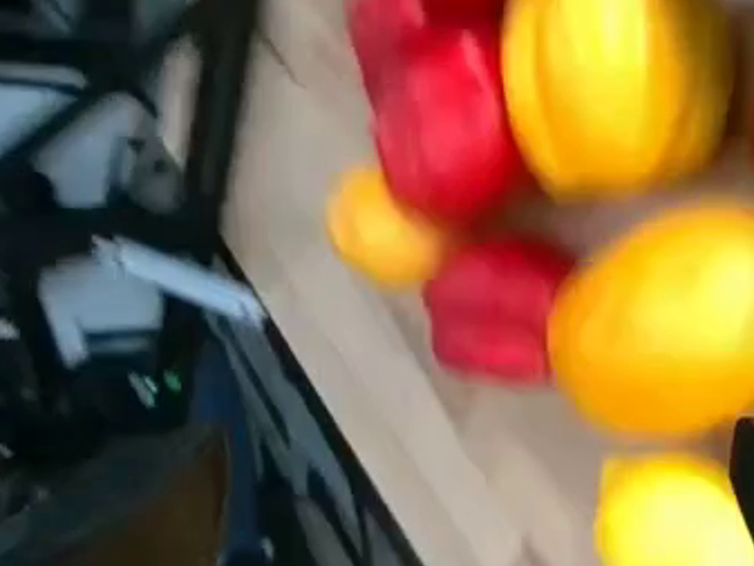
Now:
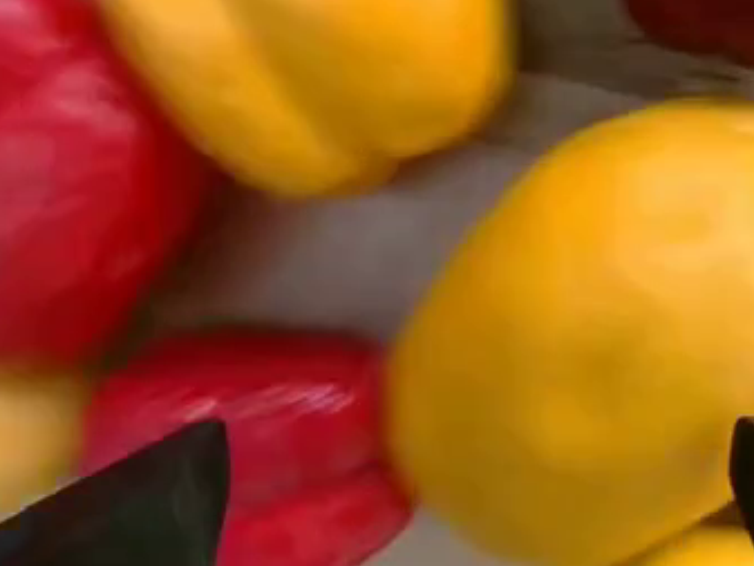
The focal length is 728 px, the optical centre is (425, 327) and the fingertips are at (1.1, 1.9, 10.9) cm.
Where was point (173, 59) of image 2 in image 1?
[512, 103]
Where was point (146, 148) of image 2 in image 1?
[501, 136]
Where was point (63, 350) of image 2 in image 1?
[446, 217]
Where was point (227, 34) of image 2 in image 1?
[533, 99]
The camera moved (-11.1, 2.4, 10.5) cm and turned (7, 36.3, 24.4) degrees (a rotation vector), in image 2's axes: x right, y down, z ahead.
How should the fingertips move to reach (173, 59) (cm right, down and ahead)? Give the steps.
Same point in image 1: (512, 103)
Lens distortion: small
Corrected for the turn = (512, 103) rotated by (-7, -36.3, -24.4) degrees = (-71, 258)
Disparity in x = -71 − 173 = -244 px
Pixels from centre = -71 − 425 = -496 px
Depth = (focal length × move right − pixels from centre × move ahead) ÷ disparity = (728 × (-11.1) − (-496) × 10.5) ÷ (-244) = (-8080.8 − (-5208)) ÷ (-244) = -2872.8 ÷ (-244) = 11.8 cm
Right of the camera = (x − centre x) × depth ÷ focal length = (173 − 425) × 11.8 ÷ 728 = -4.1 cm
Down from the camera = (y − centre y) × depth ÷ focal length = (59 − 327) × 11.8 ÷ 728 = -4.3 cm
From the fingertips = (right, down, depth) − fingertips = (-4.1, -4.3, 11.8) − (1.1, 1.9, 10.9) = (-5.2, -6.2, 0.9) cm
Is that point where the fingertips would close? no
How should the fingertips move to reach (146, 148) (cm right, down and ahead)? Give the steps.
Same point in image 1: (501, 136)
Lens distortion: small
Corrected for the turn = (501, 136) rotated by (-7, -36.3, -24.4) degrees = (-68, 297)
Disparity in x = -68 − 146 = -214 px
Pixels from centre = -68 − 425 = -493 px
Depth = (focal length × move right − pixels from centre × move ahead) ÷ disparity = (728 × (-11.1) − (-493) × 10.5) ÷ (-214) = (-8080.8 − (-5176.5)) ÷ (-214) = -2904.3 ÷ (-214) = 13.6 cm
Right of the camera = (x − centre x) × depth ÷ focal length = (146 − 425) × 13.6 ÷ 728 = -5.2 cm
Down from the camera = (y − centre y) × depth ÷ focal length = (148 − 327) × 13.6 ÷ 728 = -3.3 cm
From the fingertips = (right, down, depth) − fingertips = (-5.2, -3.3, 13.6) − (1.1, 1.9, 10.9) = (-6.3, -5.2, 2.7) cm
Is that point where the fingertips would close? no
